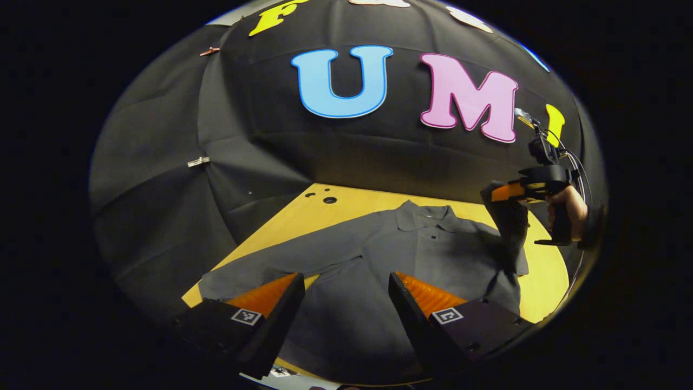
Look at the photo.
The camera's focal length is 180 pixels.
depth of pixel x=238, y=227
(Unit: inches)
28.6in
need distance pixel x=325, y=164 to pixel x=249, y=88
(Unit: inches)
20.3in
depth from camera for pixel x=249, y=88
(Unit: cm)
49.4cm
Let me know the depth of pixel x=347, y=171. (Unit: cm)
68.5cm
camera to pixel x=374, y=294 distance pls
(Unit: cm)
28.7cm
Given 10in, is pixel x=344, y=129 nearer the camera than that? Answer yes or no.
no
